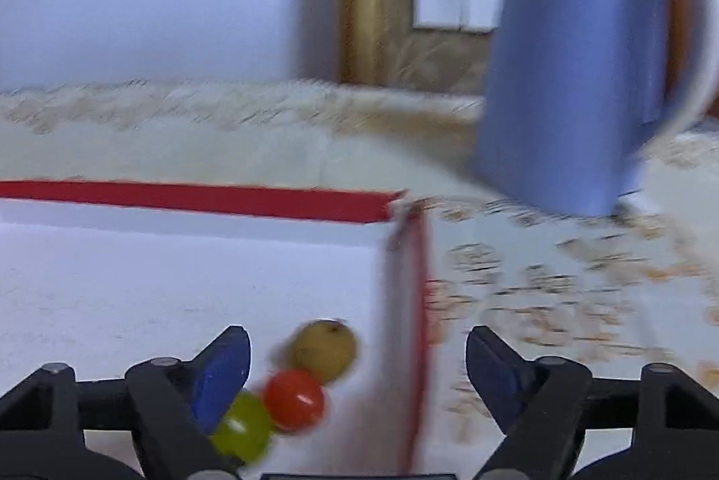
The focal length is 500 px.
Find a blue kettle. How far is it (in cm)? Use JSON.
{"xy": [585, 58], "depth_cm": 29.7}
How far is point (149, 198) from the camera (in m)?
0.293
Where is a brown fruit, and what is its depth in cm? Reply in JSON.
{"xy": [324, 348], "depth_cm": 19.5}
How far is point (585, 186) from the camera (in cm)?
33.2
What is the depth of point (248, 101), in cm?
54.9
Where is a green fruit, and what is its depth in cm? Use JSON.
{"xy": [245, 425], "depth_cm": 15.5}
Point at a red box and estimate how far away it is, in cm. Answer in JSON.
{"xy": [205, 195], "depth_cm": 29.0}
